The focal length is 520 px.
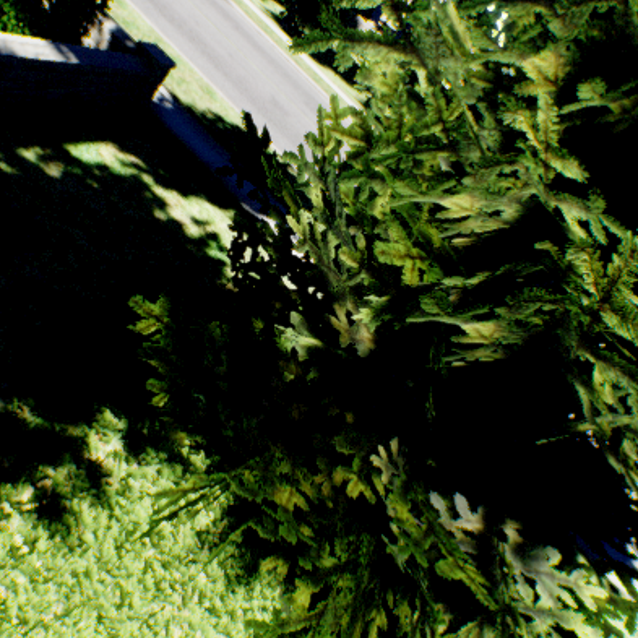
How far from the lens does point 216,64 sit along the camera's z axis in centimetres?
1199

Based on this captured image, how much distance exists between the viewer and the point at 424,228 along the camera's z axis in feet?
9.32

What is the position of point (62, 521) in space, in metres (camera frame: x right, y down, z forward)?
(-1.62, 1.26, 3.28)

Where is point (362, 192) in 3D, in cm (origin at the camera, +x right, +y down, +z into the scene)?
(24, -74, 293)

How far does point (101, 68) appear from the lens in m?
5.95

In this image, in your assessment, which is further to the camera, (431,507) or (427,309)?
(431,507)

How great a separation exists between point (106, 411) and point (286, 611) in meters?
1.99

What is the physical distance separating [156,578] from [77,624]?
0.58 metres

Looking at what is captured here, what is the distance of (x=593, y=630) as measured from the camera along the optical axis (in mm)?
3133

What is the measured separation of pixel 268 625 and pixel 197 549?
0.81m

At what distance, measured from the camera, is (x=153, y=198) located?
6342mm

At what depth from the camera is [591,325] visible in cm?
197

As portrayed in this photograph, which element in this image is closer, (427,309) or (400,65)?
(427,309)

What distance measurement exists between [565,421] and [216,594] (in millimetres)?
2539

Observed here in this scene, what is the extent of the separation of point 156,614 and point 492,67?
373cm

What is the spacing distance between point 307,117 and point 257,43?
450cm

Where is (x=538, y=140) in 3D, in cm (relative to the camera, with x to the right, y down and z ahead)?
(83, -69, 199)

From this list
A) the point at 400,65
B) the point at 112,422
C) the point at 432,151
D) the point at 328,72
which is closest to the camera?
the point at 432,151

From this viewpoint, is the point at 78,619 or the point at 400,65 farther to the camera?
the point at 400,65

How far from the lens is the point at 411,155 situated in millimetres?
2674

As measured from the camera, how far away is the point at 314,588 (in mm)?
3500

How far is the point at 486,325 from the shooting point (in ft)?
7.70

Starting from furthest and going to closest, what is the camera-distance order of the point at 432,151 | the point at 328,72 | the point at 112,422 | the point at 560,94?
the point at 328,72 > the point at 112,422 > the point at 432,151 > the point at 560,94
